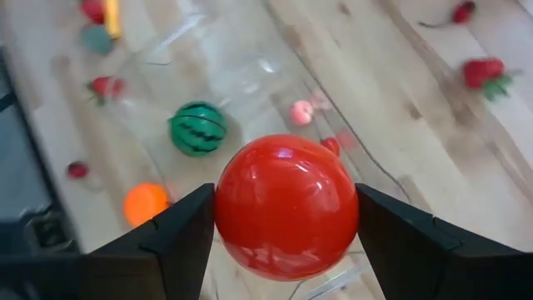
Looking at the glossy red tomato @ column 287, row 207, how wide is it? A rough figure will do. About 2 inches across.
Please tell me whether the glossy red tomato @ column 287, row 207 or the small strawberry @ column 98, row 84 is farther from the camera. That's the small strawberry.
